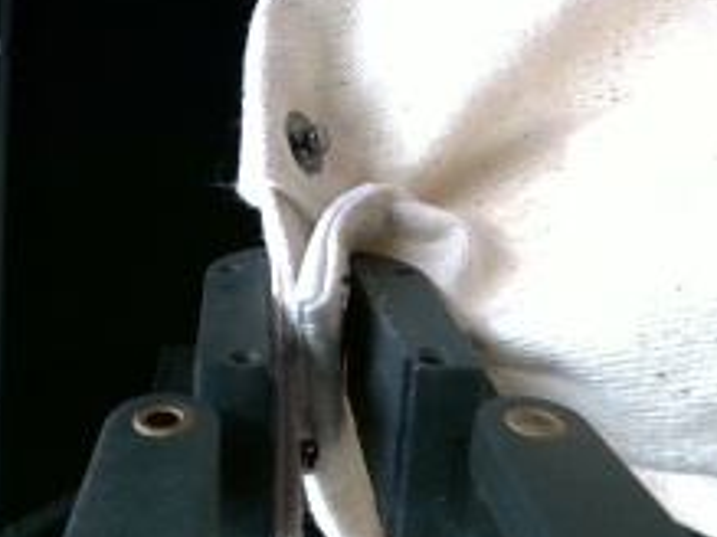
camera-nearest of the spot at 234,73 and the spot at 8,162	the spot at 8,162
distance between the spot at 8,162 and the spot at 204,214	322 millimeters
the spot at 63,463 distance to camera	1115 millimeters
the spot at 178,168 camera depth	1140 millimeters
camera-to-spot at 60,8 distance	1022 millimeters
